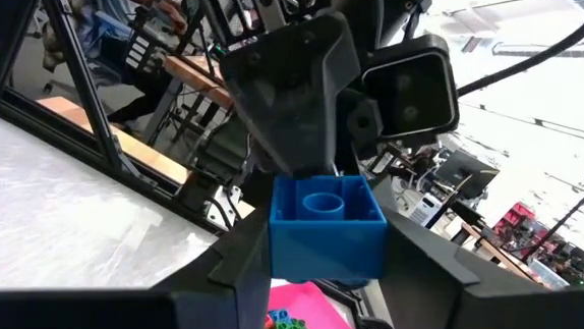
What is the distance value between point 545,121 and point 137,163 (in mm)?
5491

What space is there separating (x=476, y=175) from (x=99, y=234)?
3.931 meters

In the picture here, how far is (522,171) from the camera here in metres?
4.481

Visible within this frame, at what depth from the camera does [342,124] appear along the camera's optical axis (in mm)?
189

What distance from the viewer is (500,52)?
4899 millimetres

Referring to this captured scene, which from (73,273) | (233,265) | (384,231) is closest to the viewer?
(233,265)

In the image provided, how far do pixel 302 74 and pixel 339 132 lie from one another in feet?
0.182

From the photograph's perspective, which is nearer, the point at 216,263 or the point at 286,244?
the point at 216,263

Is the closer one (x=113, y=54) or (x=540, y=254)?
(x=113, y=54)

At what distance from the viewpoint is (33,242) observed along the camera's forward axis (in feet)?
1.192

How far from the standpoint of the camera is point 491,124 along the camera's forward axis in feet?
16.734

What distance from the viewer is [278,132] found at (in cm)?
11.9

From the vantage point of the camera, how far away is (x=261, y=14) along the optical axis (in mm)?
151

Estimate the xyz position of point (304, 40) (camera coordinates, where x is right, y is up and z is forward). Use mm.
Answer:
(5, 52, 139)

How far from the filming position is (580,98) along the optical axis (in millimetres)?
4304

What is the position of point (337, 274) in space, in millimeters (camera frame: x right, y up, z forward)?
(13, -32, 95)

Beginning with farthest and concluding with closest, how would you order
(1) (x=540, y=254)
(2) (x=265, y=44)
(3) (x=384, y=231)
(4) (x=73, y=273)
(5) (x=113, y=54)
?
(1) (x=540, y=254)
(5) (x=113, y=54)
(4) (x=73, y=273)
(2) (x=265, y=44)
(3) (x=384, y=231)

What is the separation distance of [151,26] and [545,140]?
16.593ft

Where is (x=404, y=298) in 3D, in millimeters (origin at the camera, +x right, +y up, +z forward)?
(27, -33, 80)

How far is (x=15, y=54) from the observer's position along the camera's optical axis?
0.494m

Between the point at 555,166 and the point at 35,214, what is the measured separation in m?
5.526

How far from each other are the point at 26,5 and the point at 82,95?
0.138 meters
